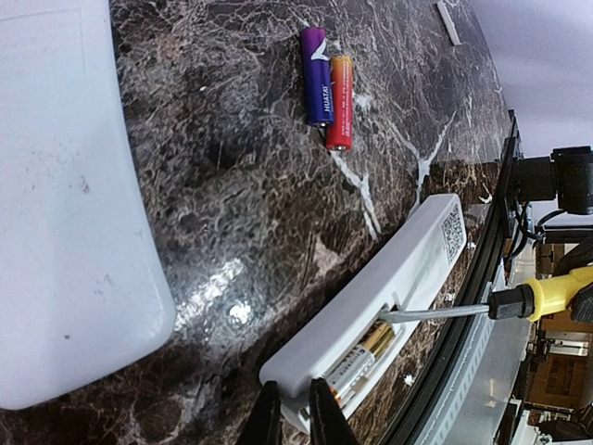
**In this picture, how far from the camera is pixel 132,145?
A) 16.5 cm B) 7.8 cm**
B

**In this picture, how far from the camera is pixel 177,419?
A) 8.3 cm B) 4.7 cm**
A

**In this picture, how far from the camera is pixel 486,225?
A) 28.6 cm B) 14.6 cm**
A

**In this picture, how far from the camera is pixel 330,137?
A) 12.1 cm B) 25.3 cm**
A

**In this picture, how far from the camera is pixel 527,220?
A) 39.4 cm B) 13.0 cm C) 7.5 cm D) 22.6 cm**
A

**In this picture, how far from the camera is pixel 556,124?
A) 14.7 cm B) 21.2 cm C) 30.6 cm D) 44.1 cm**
D

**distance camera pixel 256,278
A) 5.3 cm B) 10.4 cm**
B

